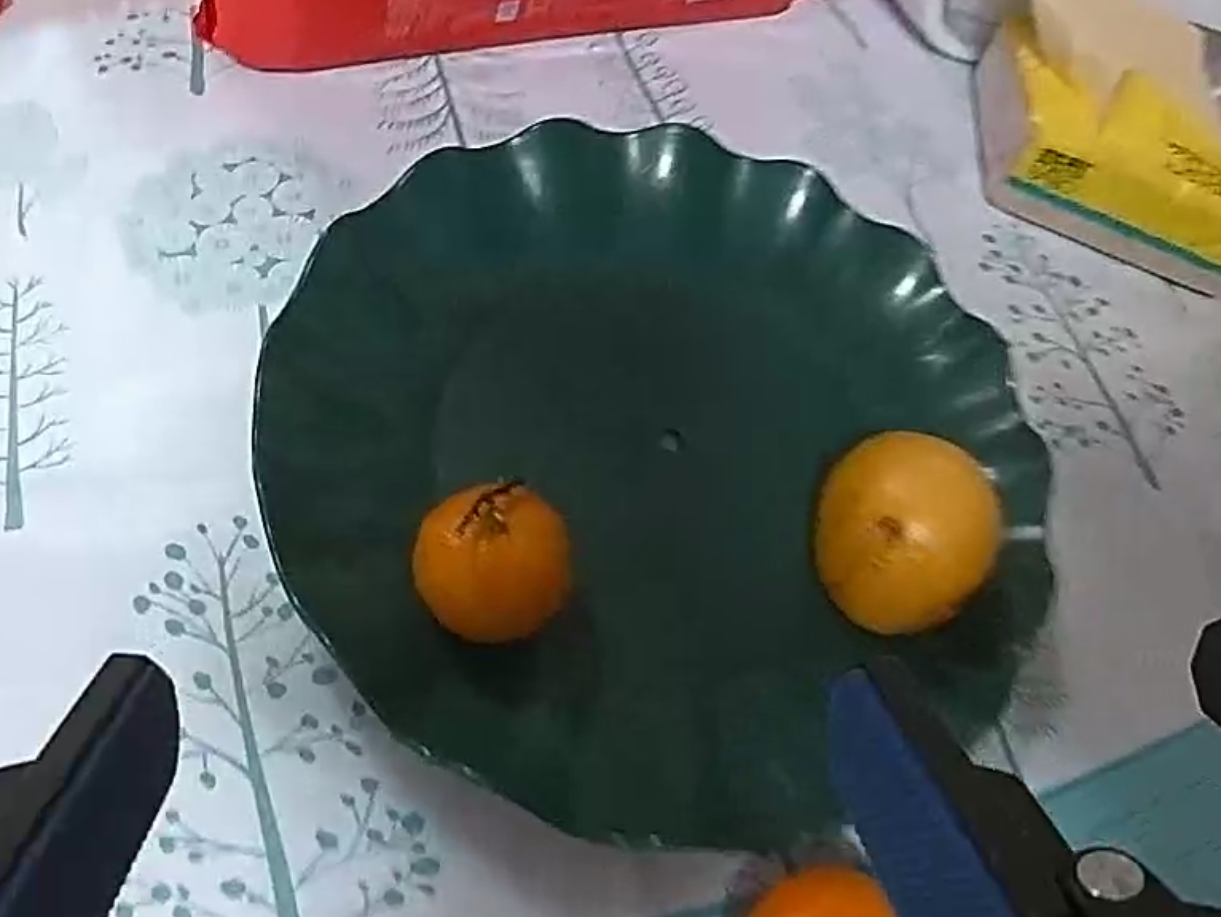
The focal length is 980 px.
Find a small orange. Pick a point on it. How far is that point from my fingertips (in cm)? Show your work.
Where the fingertips would meet: at (489, 668), depth ≈ 13.1 cm
Small orange: at (491, 563), depth ≈ 23.0 cm
Ahead = object depth − fingertip depth = 23.0 − 13.1 = 9.9 cm
Right of the fingertips ≈ 0.0 cm
Down from the fingertips ≈ 0.1 cm
Distance = √(ahead² + right² + down²) = √(9.9² + 0.0² + 0.1²) = 9.9 cm
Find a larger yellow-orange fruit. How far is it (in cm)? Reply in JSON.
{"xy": [910, 527], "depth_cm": 23.3}
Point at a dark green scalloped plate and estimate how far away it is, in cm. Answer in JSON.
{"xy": [659, 275], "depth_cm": 32.2}
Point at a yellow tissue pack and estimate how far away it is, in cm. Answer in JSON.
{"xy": [1126, 160], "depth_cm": 33.5}
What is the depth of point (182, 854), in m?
0.215
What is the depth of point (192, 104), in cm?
36.0
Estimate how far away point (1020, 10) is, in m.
0.394
